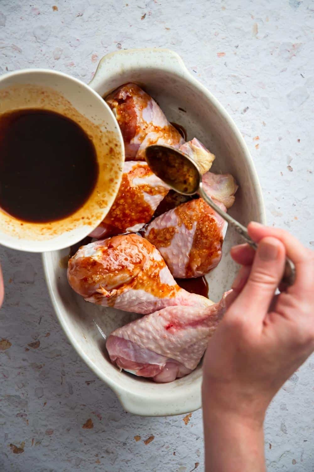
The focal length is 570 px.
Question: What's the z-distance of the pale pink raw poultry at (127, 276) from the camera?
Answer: About 494mm.

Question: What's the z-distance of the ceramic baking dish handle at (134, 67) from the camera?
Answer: About 498mm.

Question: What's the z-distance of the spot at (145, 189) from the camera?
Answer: About 510mm.

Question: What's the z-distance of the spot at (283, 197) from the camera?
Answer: About 569mm.

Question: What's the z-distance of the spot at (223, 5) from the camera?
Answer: About 558mm.

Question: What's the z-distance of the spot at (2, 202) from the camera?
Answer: About 462mm.

